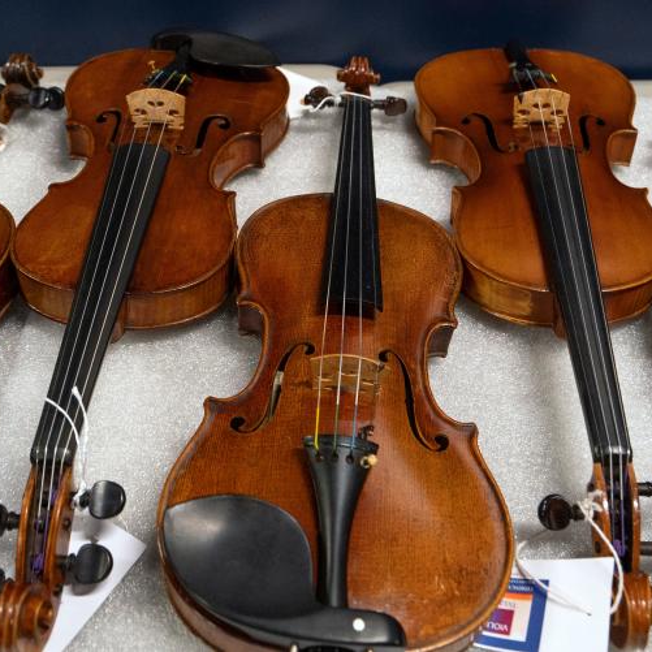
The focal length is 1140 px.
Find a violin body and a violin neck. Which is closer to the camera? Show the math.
Violin body: pixel (506, 191), depth ≈ 81.1 cm
Violin neck: pixel (99, 290), depth ≈ 71.4 cm
Depths: 71.4 < 81.1
Closer: violin neck
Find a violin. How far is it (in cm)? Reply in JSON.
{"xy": [561, 260], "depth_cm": 74.1}
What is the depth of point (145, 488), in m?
0.721
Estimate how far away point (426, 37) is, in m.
1.040
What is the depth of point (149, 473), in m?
0.732
